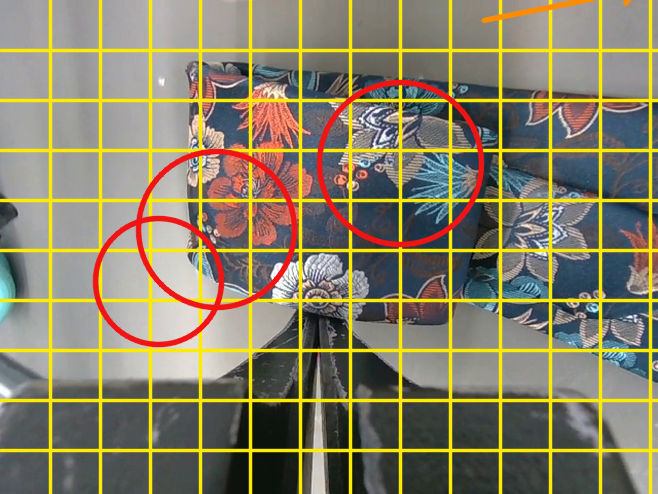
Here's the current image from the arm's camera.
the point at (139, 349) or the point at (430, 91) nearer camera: the point at (430, 91)
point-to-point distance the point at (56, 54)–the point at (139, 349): 18.5 cm
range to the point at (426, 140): 10.0 cm
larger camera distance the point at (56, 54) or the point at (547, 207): the point at (56, 54)
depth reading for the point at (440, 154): 10.0 cm
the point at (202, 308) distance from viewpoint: 21.4 cm
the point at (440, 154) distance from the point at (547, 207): 3.9 cm
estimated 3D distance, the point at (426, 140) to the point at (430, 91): 3.5 cm
